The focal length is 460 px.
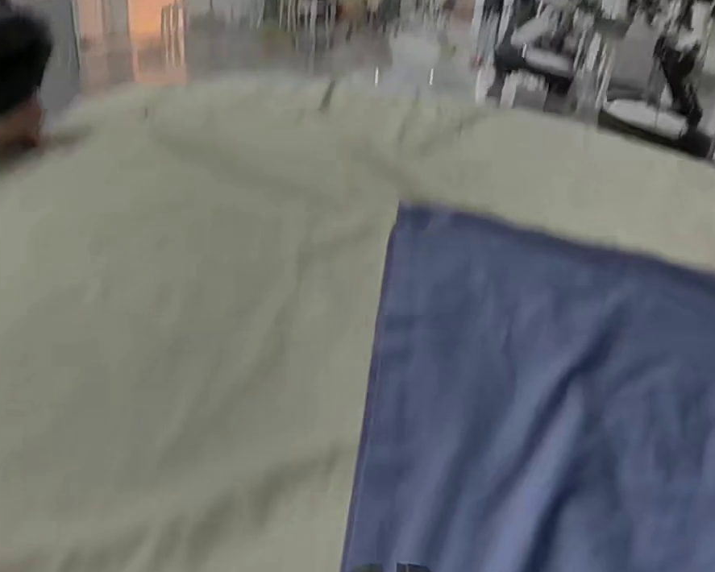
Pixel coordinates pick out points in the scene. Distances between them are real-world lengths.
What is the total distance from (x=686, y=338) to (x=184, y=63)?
5.031 meters

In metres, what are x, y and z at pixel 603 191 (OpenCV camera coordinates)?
(0.374, -0.160, 0.641)

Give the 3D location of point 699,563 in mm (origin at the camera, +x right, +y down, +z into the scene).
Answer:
(217, 166, 197)

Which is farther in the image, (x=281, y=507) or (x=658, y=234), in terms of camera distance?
(x=658, y=234)

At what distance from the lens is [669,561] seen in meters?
0.200

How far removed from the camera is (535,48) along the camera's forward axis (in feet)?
11.633

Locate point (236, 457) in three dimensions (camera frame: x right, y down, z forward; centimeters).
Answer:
(-7.3, 9.9, 25.3)

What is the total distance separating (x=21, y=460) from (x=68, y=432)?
3.9 centimetres

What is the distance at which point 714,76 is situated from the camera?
2.806 metres

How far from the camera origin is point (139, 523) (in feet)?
0.696

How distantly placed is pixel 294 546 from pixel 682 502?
0.256m

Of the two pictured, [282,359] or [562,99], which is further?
[562,99]

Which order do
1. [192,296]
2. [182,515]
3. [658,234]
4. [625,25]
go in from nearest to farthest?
[182,515]
[192,296]
[658,234]
[625,25]

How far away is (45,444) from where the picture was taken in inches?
9.72

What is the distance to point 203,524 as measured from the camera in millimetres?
216

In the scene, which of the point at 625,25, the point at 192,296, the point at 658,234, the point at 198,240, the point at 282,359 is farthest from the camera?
the point at 625,25

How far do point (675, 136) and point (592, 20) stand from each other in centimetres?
170.8

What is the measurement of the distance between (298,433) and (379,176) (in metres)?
0.398

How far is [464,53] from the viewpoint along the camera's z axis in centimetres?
506.0

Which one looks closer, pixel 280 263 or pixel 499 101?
pixel 280 263

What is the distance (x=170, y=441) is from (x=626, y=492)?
295 mm

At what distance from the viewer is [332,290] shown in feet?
1.268

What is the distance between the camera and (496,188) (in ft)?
1.930
